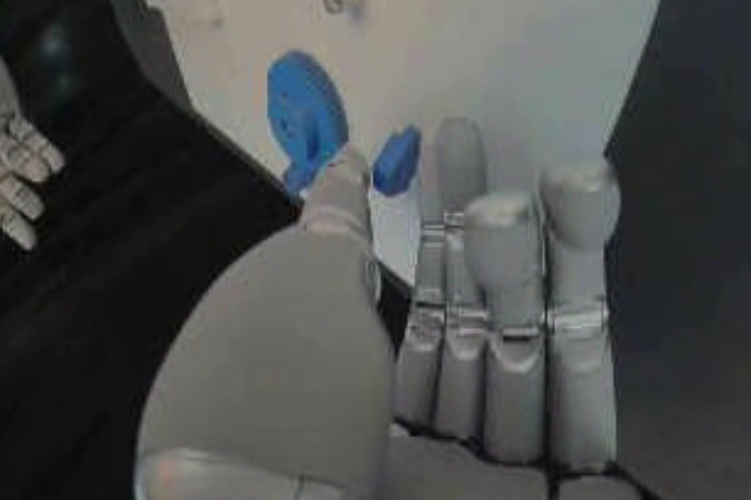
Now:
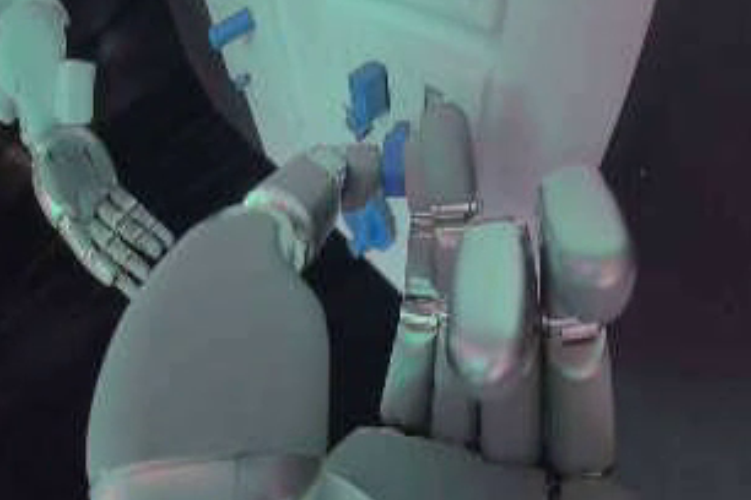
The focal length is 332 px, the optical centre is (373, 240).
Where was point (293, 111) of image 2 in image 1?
[210, 6]
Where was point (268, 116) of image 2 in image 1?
[187, 36]
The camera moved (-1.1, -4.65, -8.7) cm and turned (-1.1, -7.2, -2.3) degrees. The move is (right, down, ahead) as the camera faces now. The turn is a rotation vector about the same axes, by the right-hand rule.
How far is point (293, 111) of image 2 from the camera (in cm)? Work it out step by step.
In image 1: (210, 6)
Lens distortion: too large to triangulate
Depth by eye ≈ 29.7 cm
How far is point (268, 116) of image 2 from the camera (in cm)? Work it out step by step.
In image 1: (187, 36)
Lens distortion: too large to triangulate
Depth by eye ≈ 35.4 cm
